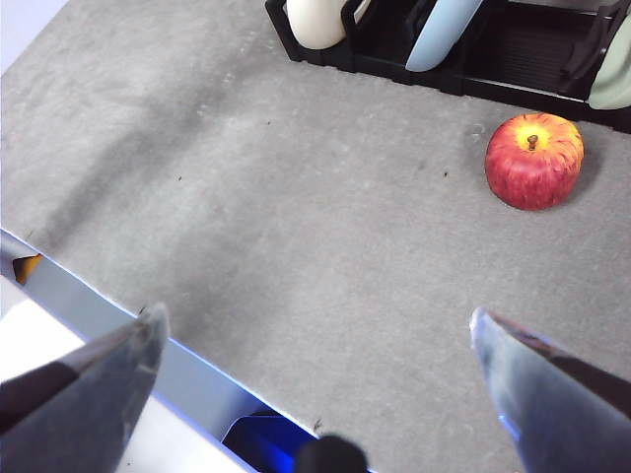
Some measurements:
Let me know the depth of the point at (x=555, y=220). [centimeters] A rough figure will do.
37 cm
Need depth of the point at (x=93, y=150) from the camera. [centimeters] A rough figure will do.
59 cm
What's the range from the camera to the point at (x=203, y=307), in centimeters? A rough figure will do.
43 cm
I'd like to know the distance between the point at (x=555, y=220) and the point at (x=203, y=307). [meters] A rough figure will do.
0.32 m
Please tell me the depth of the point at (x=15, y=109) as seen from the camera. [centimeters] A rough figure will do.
69 cm
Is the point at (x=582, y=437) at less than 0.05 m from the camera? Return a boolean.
false
